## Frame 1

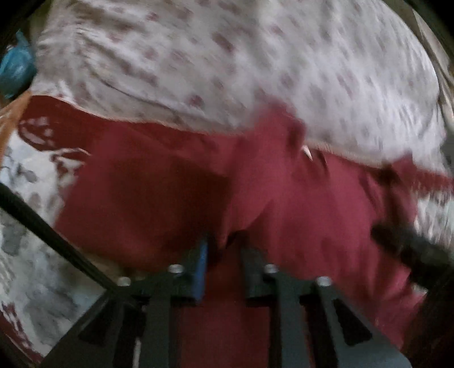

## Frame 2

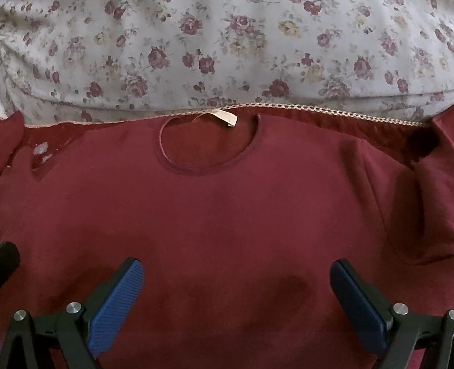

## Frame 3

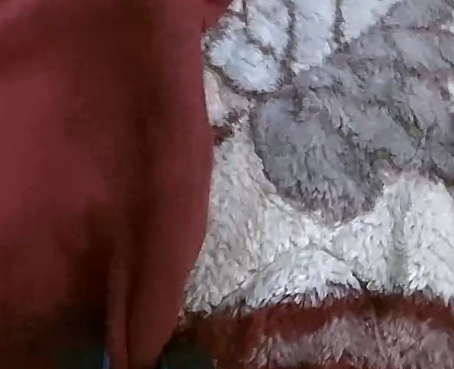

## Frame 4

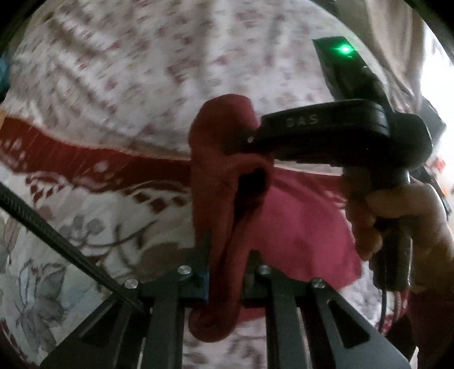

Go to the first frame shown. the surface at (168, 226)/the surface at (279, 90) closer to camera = the surface at (168, 226)
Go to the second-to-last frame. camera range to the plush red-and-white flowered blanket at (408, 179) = 120 millimetres
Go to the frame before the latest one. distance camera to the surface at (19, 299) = 119 millimetres
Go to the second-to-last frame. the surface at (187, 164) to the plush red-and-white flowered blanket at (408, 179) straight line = 77 millimetres
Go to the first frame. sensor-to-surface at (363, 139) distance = 293 millimetres
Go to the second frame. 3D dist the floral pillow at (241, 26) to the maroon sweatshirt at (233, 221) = 228 millimetres
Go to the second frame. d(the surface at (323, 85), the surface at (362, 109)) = 65 millimetres
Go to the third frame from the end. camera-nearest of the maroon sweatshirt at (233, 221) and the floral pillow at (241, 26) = the maroon sweatshirt
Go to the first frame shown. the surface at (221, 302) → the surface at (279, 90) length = 319 millimetres
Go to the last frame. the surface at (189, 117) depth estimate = 327 millimetres
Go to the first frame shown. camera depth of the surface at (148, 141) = 244 millimetres
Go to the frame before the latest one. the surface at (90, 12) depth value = 156 millimetres
